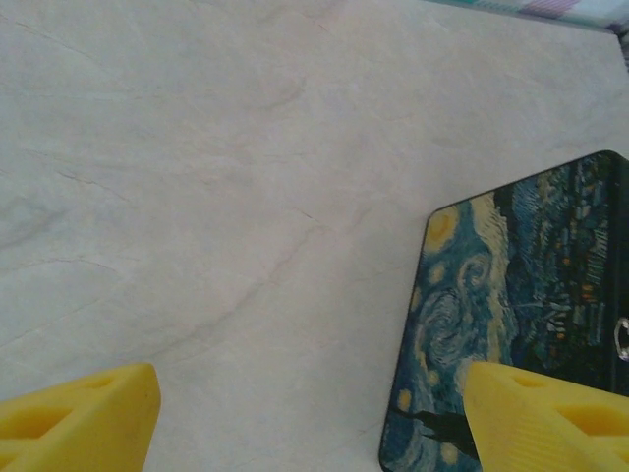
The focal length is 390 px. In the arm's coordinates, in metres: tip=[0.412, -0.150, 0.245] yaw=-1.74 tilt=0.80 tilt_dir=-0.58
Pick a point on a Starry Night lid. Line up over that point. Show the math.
Starry Night lid: pixel (521, 295)
Going straight down, the gripper lands at: (197, 356)
Offset right in the picture ≈ 0.197 m
Offset up in the picture ≈ 0.040 m
Picture right, in the arm's axes = (cos(yaw), sin(yaw)) = (cos(-1.74), sin(-1.74)) = (-0.168, -0.986)
Picture up, in the arm's axes = (-sin(yaw), cos(yaw)) = (0.986, -0.168)
Move = offset right · picture right + offset up · picture up = 0.197 · (-0.168, -0.986) + 0.040 · (0.986, -0.168) = (0.006, -0.201) m
Target = tip + move = (0.412, -0.150) + (0.006, -0.201) = (0.418, -0.351) m
Distance to move = √(0.006² + (-0.201)²) = 0.201 m
Lined up to begin with (within 0.02 m)? 0.201 ≥ 0.02, so no
